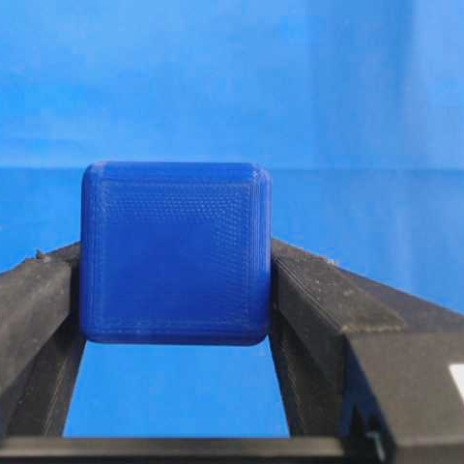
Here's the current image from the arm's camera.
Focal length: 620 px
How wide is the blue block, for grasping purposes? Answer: 1.6in.
